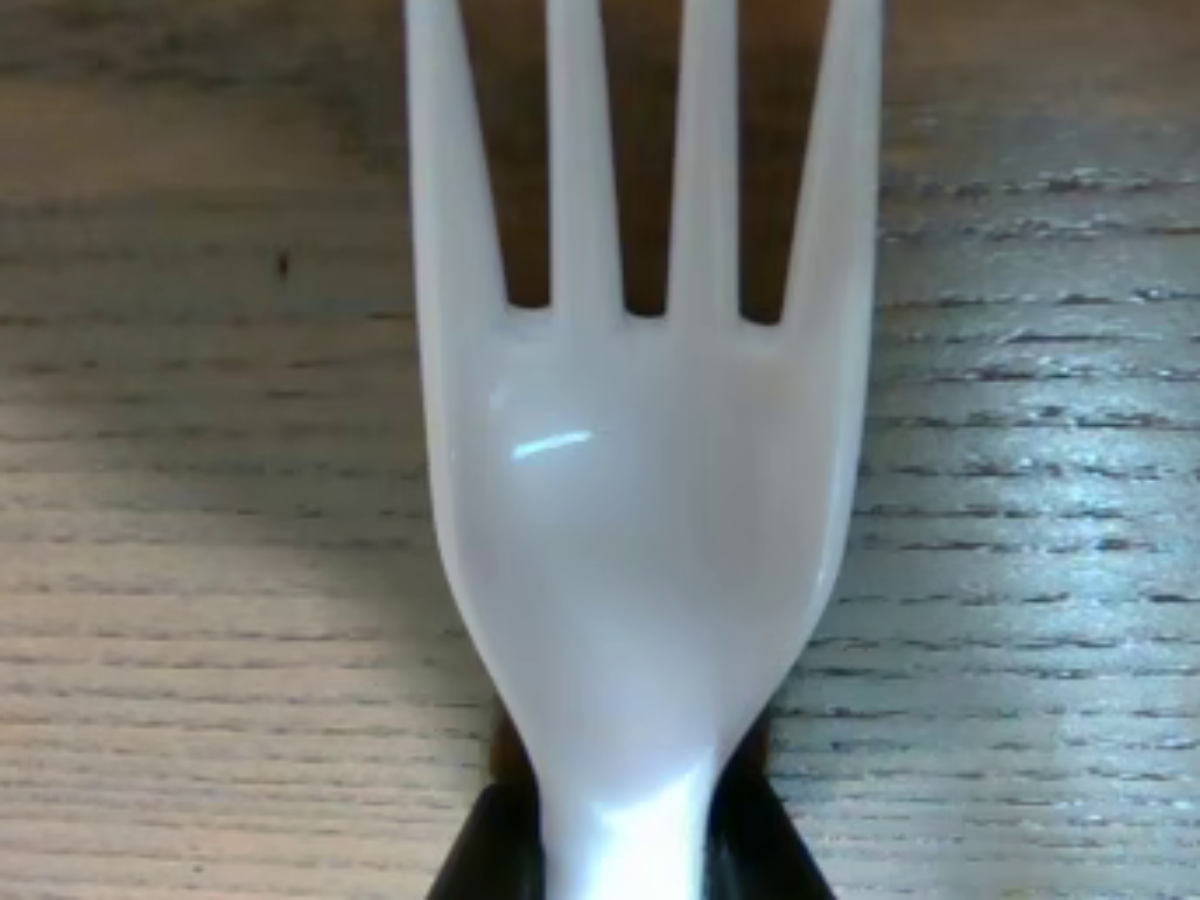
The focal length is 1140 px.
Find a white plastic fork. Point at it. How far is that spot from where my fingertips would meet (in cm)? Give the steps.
Where the fingertips would meet: pixel (653, 828), depth ~ 9.5 cm
White plastic fork: pixel (641, 527), depth ~ 7.5 cm
Ahead = object depth - fingertip depth = 7.5 - 9.5 = -2.0 cm
Right of the fingertips ~ -0.1 cm
Down from the fingertips ~ -2.7 cm
Straight-line distance = sqrt(ahead**2 + right**2 + down**2) = sqrt((-2.0)**2 + (-0.1)**2 + (-2.7)**2) = 3.4 cm
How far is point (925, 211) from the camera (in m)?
0.062
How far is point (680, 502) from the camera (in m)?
0.074
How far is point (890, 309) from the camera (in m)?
0.066
